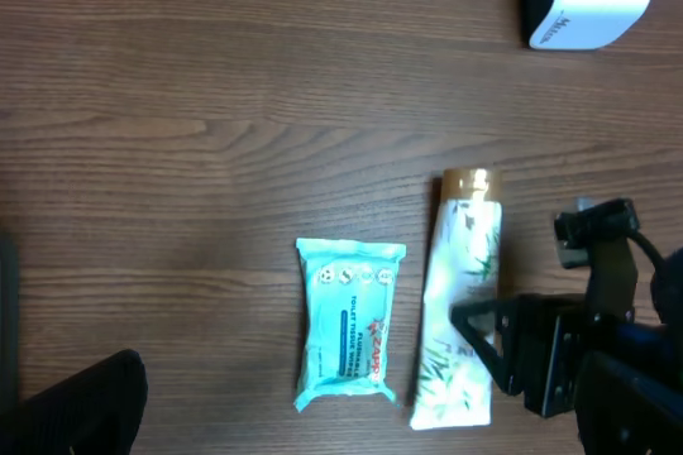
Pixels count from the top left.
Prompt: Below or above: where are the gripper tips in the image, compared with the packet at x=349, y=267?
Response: below

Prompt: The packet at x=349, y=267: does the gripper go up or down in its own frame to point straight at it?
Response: down

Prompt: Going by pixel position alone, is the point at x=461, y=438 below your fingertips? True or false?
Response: true

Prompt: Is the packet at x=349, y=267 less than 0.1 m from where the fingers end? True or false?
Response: false

